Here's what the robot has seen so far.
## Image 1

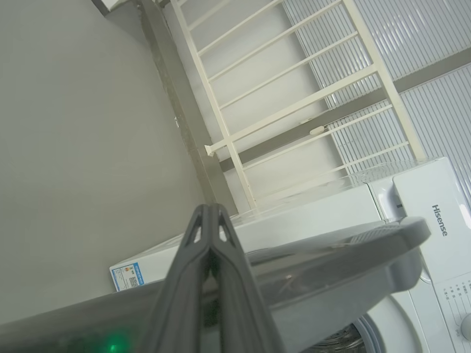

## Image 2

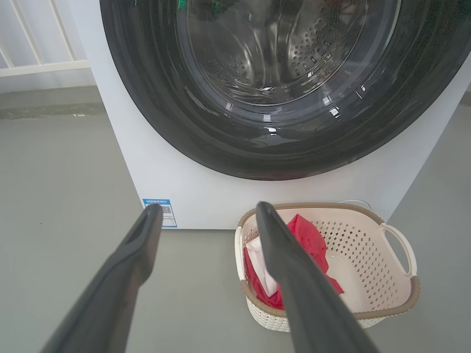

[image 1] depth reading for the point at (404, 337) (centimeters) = 29
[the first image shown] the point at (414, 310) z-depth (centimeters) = 29
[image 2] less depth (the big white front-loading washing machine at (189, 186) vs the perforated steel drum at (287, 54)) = perforated steel drum
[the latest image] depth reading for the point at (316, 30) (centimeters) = 39
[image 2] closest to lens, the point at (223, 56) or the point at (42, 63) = point at (223, 56)
